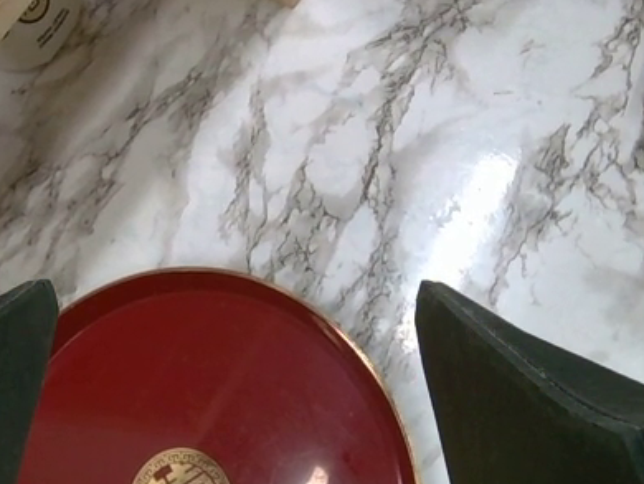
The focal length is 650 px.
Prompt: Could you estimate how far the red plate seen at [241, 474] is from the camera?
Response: Estimated at 41 centimetres.

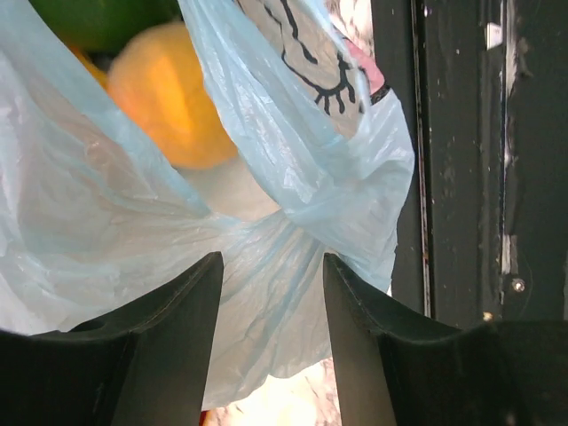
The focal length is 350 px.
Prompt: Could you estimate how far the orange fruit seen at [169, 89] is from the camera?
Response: Estimated at 16 centimetres.

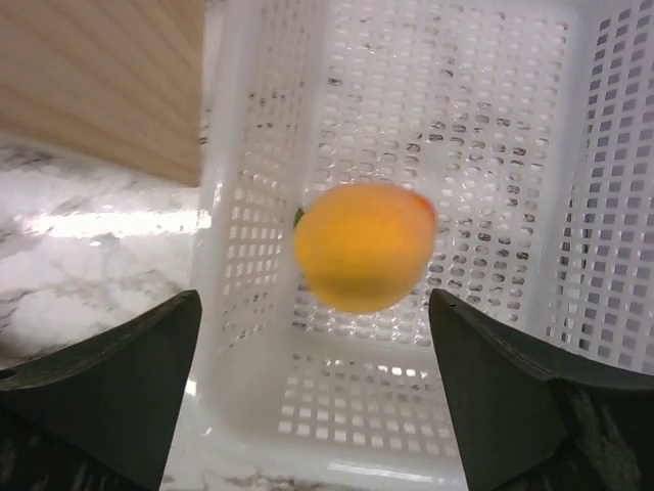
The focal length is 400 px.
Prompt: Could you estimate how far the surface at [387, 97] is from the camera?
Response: Estimated at 29 centimetres.

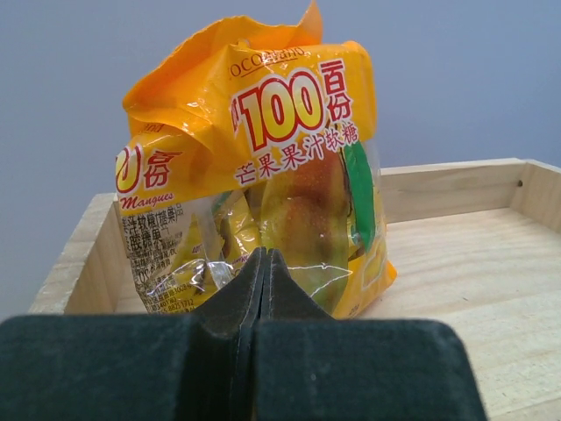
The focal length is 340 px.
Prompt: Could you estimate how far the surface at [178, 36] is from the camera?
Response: Estimated at 28 centimetres.

